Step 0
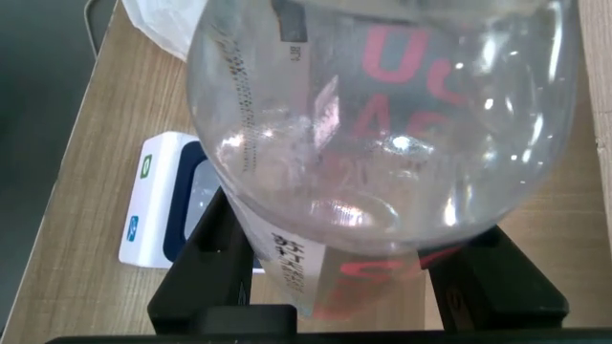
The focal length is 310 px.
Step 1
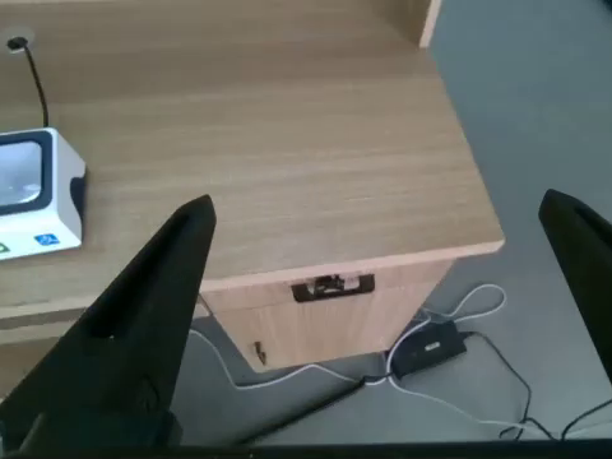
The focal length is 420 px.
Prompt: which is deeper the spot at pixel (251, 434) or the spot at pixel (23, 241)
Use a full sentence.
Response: Of the spot at pixel (251, 434) and the spot at pixel (23, 241), the one sitting further away is the spot at pixel (251, 434).

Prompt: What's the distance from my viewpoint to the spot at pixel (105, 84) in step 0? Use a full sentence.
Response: The camera sees the spot at pixel (105, 84) in step 0 at a depth of 264 millimetres.

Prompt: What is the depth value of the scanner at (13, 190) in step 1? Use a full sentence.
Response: Measured from the camera, the scanner at (13, 190) in step 1 is 408 millimetres away.

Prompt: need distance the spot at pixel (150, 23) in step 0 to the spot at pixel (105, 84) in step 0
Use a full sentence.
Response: In the real scene, the spot at pixel (150, 23) in step 0 and the spot at pixel (105, 84) in step 0 are separated by 64 millimetres, point to point.

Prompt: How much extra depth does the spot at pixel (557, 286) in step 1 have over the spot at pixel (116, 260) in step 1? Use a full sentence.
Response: Measured from the camera, the spot at pixel (557, 286) in step 1 sits behind the spot at pixel (116, 260) in step 1 by 712 millimetres.

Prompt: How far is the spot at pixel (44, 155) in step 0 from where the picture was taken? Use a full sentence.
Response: The spot at pixel (44, 155) in step 0 lies at roughly 676 millimetres from the camera.

